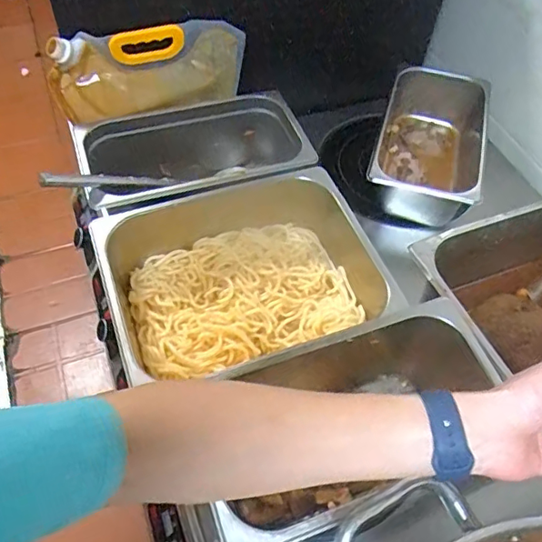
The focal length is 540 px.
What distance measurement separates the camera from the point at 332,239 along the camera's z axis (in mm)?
789

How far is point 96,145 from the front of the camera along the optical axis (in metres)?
0.80

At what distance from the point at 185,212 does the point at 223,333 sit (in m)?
0.18

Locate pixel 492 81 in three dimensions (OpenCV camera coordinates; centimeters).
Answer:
(40.4, -34.6, 97.9)

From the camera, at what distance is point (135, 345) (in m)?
0.65

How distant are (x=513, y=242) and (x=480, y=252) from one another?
5.5 cm

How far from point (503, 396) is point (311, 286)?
0.39m

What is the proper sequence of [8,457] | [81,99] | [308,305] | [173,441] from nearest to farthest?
[8,457] < [173,441] < [308,305] < [81,99]

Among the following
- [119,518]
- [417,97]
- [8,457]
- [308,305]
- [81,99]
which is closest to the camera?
[8,457]

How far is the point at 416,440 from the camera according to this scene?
0.36m

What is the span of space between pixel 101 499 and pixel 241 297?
394 mm

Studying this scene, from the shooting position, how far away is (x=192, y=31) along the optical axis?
726mm

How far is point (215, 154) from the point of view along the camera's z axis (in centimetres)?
89.7

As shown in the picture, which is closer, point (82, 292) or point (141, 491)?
point (141, 491)

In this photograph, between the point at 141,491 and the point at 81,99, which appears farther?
the point at 81,99

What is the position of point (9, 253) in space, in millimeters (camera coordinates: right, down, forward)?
(-986, -67, 2024)

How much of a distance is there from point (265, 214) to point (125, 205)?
19.4cm

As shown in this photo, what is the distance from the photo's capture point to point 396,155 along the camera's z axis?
0.97 meters

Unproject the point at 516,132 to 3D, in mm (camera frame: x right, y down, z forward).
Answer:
(442, -250, 968)

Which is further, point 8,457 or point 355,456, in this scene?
point 355,456

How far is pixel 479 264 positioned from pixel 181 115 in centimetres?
49.0

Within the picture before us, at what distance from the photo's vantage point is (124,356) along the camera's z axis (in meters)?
0.67

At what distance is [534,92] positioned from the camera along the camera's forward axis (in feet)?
3.05
